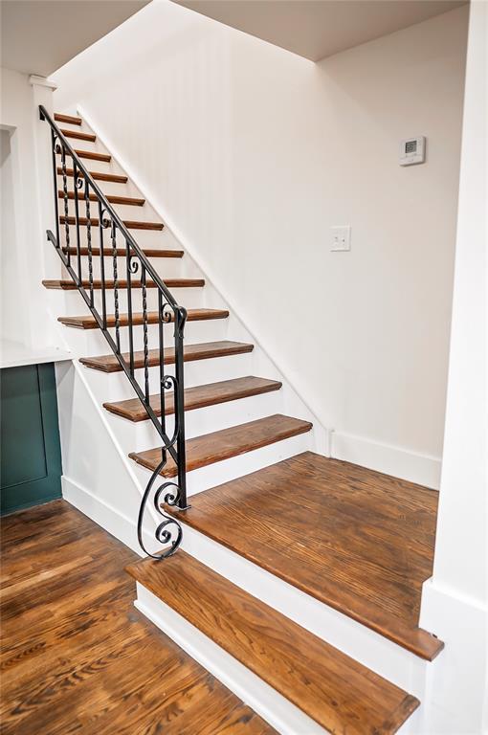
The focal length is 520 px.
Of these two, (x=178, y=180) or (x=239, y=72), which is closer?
(x=239, y=72)

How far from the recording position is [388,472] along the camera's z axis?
100 inches

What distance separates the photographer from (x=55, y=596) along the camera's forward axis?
210 cm

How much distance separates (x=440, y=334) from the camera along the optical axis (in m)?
2.25

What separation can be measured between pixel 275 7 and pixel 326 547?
2035mm

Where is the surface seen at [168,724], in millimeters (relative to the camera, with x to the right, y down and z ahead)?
(-221, 1050, 1521)

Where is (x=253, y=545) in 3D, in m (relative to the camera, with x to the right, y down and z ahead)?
(0.03, 0.65, 1.89)

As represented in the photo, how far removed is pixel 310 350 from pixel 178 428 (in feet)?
3.38

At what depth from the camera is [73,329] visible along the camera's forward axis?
2.72 metres

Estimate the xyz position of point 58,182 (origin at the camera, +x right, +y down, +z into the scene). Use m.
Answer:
(-1.23, -1.23, 3.44)

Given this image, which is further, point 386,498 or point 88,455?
point 88,455

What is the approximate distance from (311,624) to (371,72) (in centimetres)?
228

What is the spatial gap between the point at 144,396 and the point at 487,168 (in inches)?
61.7

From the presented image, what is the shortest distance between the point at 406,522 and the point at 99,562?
1356 mm

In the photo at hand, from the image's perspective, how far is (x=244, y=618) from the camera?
176cm

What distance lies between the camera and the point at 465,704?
4.46ft

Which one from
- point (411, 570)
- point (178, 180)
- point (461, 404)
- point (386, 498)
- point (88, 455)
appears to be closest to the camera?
point (461, 404)

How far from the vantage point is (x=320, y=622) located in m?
1.64

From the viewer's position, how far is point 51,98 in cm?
283

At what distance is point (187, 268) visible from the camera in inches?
137

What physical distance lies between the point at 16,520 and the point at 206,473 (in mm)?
1150

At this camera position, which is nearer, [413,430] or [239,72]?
[413,430]

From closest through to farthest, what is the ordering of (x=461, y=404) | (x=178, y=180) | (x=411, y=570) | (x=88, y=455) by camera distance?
1. (x=461, y=404)
2. (x=411, y=570)
3. (x=88, y=455)
4. (x=178, y=180)
